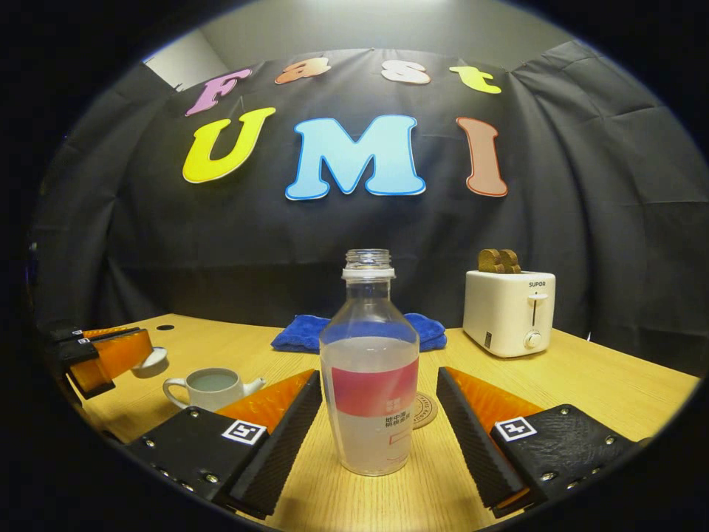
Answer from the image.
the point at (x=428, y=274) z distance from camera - 57.1 centimetres
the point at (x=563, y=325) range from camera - 51.0 centimetres
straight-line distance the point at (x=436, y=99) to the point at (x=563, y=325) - 94.5 centimetres
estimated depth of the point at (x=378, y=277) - 12.8 centimetres
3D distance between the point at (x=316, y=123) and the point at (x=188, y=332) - 75.4 centimetres
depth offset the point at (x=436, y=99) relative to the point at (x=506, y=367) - 26.7 centimetres
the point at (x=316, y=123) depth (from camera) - 57.8 centimetres
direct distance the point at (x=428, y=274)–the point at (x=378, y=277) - 47.5 centimetres
